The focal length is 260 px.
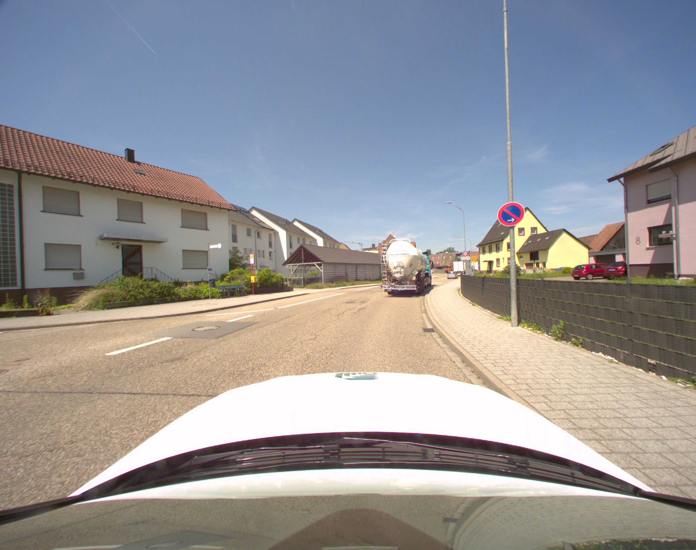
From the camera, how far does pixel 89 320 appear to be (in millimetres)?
8879

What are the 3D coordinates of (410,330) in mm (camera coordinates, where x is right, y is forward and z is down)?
(1577, 7131, 1540)

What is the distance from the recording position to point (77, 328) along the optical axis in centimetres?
801

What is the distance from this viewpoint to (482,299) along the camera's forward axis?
33.3 feet

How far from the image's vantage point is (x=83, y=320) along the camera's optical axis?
887 cm

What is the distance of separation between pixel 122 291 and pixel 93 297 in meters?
1.07

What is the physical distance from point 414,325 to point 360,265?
28.6 metres

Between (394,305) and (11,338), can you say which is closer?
(11,338)

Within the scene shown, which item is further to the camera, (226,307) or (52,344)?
(226,307)

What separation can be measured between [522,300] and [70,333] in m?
12.0

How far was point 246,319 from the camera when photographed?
9249mm

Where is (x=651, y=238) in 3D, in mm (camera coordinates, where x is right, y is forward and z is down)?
(20245, 17687, -2374)

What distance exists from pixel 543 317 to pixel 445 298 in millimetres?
8281

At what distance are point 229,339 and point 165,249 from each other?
14238 millimetres

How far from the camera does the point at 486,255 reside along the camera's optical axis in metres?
56.0

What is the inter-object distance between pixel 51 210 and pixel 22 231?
1.54m

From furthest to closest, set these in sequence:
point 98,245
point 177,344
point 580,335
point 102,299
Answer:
point 98,245 > point 102,299 > point 177,344 > point 580,335

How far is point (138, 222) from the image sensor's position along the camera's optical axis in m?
15.7

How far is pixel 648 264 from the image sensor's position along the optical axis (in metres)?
17.8

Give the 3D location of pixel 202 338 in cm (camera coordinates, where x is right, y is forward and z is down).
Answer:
(-367, 637, 157)

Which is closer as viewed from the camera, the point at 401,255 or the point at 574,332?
the point at 574,332

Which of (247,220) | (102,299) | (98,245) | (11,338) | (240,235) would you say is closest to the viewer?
(11,338)

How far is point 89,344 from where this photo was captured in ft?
19.3
